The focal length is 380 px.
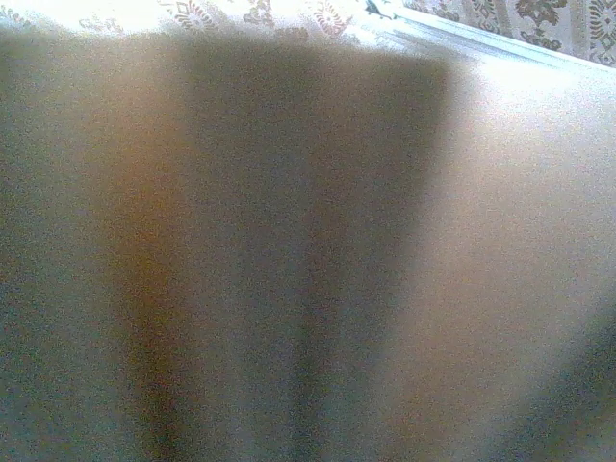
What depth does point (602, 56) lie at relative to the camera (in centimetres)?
34.6

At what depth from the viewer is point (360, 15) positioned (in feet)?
1.821

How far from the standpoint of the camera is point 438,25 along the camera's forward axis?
50.4 centimetres

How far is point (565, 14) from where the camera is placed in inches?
13.47

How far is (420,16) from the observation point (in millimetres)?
522

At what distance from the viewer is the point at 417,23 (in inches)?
20.65

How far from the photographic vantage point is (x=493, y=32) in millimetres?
439
